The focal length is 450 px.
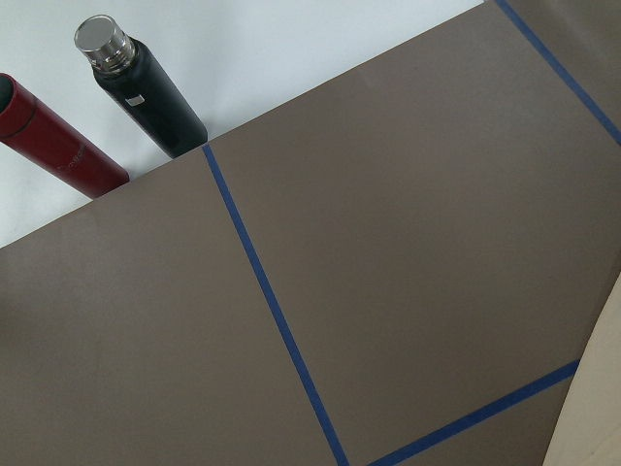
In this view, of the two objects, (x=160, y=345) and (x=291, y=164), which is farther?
(x=291, y=164)

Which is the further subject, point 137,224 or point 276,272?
point 137,224

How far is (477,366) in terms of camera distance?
42.4 centimetres

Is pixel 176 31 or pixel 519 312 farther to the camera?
pixel 176 31

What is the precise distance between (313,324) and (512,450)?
0.695ft

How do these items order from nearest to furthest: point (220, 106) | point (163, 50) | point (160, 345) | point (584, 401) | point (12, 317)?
1. point (584, 401)
2. point (160, 345)
3. point (12, 317)
4. point (220, 106)
5. point (163, 50)

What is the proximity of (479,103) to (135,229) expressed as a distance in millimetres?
423

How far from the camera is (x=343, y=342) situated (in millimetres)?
452

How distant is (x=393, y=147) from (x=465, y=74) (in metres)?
0.12

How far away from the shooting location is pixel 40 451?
0.47m

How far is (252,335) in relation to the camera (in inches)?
18.49

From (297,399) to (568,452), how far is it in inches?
9.58

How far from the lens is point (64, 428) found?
1.547ft

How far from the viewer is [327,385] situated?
44.2 cm

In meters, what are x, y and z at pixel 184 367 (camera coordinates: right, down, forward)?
(-0.132, 0.137, 0.471)

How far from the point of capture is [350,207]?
496mm

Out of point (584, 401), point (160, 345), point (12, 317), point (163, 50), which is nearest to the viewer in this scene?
point (584, 401)

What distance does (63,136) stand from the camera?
0.54m

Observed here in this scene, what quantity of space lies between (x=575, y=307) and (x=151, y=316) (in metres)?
0.43

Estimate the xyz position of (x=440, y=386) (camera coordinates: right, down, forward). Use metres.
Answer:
(0.121, 0.142, 0.425)

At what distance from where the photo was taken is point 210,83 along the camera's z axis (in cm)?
70.3

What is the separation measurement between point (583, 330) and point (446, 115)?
0.863ft

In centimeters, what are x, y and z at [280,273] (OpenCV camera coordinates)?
(-3.2, 4.1, 48.6)
